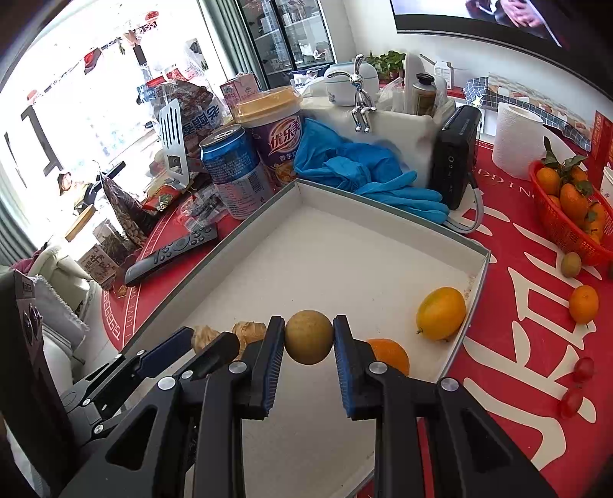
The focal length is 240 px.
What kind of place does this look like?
It looks like a cluttered indoor room with a covered table, near a bright window.
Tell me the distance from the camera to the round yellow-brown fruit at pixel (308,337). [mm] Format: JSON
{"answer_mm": 105}
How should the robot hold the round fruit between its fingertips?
It should grip gently but steadily, so the fruit is neither bruised nor allowed to slip and roll away.
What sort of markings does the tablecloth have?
It is red with large cream-coloured strokes and shapes printed on it.
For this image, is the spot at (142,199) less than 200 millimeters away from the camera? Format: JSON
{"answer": false}
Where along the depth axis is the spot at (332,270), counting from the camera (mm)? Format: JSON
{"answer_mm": 206}
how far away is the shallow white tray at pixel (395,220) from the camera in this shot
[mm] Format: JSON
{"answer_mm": 197}
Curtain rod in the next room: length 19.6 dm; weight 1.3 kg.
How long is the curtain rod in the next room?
19.6 dm
